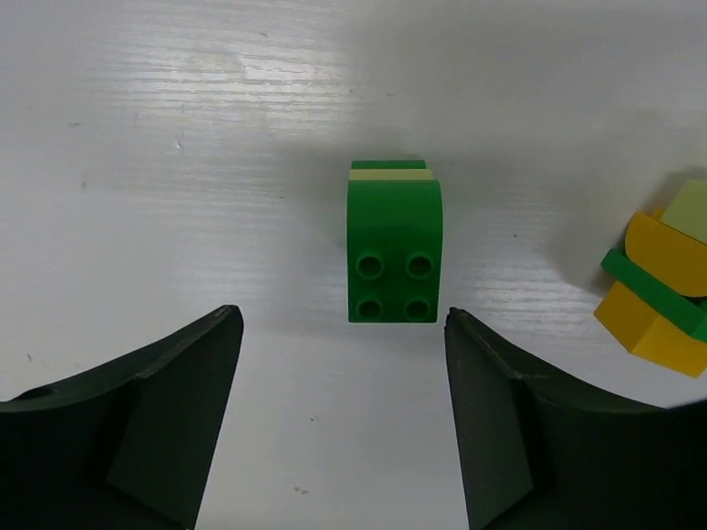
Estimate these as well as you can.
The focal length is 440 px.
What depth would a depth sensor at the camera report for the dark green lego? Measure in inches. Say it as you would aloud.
Six inches
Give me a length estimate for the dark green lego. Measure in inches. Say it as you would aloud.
Two inches
